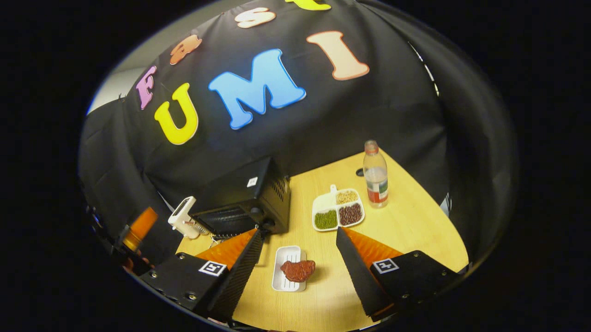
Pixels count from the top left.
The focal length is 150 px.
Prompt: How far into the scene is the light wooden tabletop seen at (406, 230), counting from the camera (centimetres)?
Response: 26.2 centimetres

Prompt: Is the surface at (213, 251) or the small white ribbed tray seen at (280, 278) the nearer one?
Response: the surface at (213, 251)

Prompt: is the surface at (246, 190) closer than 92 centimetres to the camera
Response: yep

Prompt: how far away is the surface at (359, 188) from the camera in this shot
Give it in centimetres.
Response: 46.4 centimetres

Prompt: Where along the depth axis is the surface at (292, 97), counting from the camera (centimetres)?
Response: 49.3 centimetres

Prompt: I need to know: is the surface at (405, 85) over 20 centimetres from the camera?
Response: yep

